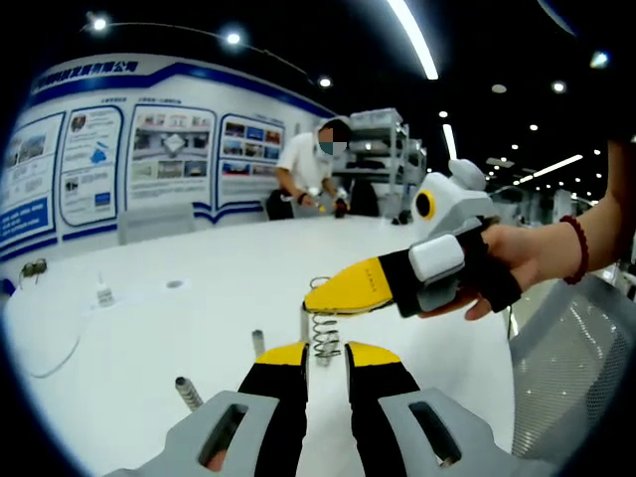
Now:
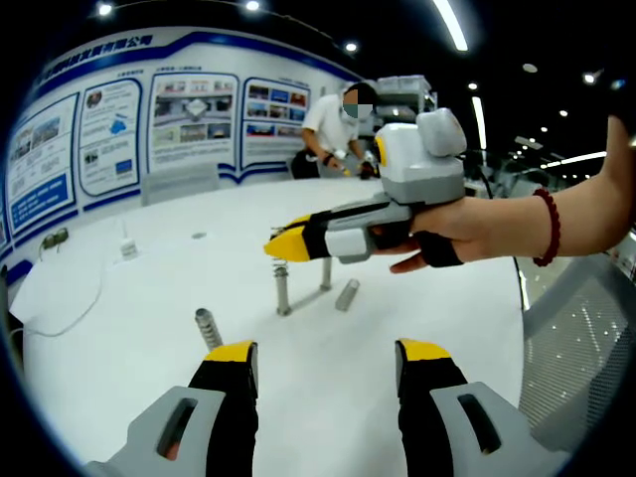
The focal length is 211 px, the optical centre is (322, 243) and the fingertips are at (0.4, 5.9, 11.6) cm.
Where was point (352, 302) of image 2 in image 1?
[332, 356]
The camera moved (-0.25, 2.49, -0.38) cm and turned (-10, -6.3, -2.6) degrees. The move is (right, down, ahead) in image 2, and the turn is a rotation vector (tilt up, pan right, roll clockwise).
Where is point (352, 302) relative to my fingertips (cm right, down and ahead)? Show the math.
Same point in image 1: (332, 356)
Lens distortion: too large to triangulate
Depth by eye ≈ 25.3 cm
Right of the camera = (x - centre x) * depth / focal length = (352 - 322) * 25.3 / 211 = 3.6 cm
Down from the camera = (y - centre y) * depth / focal length = (302 - 243) * 25.3 / 211 = 7.1 cm
From the fingertips = (right, down, depth) - fingertips = (3.6, 7.1, 25.3) - (0.4, 5.9, 11.6) = (3.2, 1.2, 13.7) cm
Between the fingers? no
